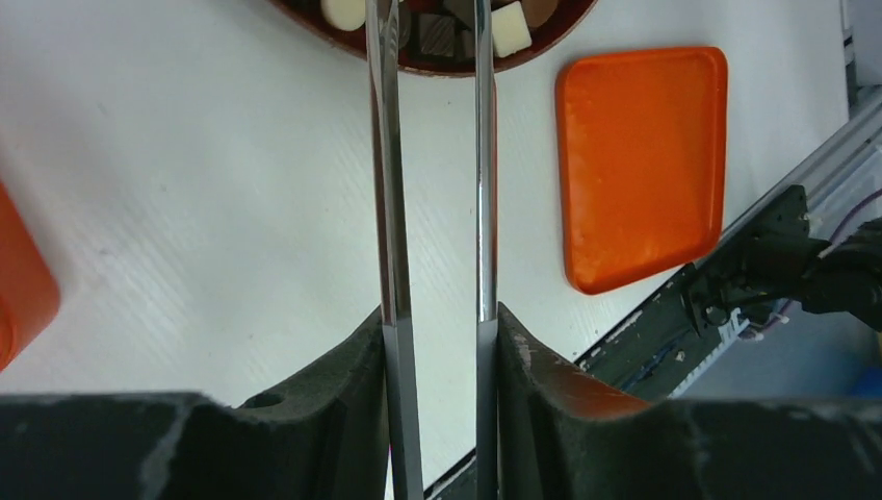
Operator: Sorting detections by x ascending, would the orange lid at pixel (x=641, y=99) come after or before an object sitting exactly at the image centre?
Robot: after
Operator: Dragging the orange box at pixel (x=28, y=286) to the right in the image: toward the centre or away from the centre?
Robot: toward the centre
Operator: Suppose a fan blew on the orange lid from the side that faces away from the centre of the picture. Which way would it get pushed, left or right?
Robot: left
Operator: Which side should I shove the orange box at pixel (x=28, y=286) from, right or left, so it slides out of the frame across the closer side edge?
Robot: right
